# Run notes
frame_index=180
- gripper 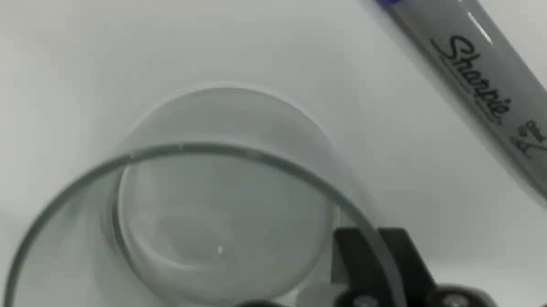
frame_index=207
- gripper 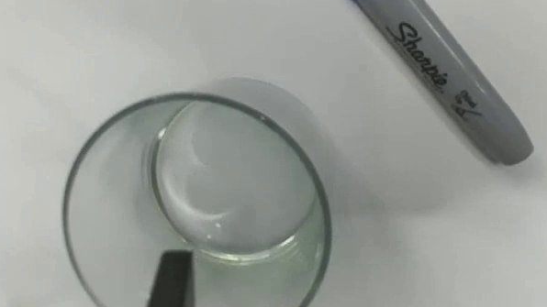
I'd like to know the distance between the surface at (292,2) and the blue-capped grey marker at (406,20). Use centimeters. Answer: Going straight from the surface at (292,2) to the blue-capped grey marker at (406,20) covers 4.5 cm.
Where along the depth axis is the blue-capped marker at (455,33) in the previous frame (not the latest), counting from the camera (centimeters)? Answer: The blue-capped marker at (455,33) in the previous frame (not the latest) lies at roughly 19.7 cm from the camera.
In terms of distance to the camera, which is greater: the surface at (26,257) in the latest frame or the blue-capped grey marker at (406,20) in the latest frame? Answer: Comparing the surface at (26,257) in the latest frame with the blue-capped grey marker at (406,20) in the latest frame, the object at greater depth is the surface at (26,257) in the latest frame.
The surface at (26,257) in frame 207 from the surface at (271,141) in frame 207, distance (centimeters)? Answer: The Euclidean distance from the surface at (26,257) in frame 207 to the surface at (271,141) in frame 207 measures 12.4 cm.
